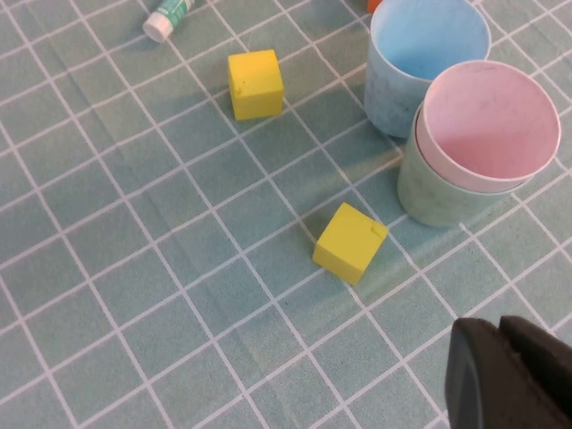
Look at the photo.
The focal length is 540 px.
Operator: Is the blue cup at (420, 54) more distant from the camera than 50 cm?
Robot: no
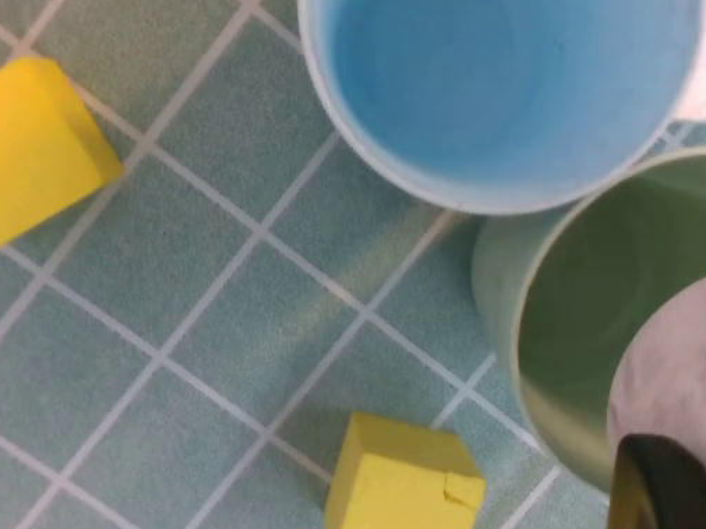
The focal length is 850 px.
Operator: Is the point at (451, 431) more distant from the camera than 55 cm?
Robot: no
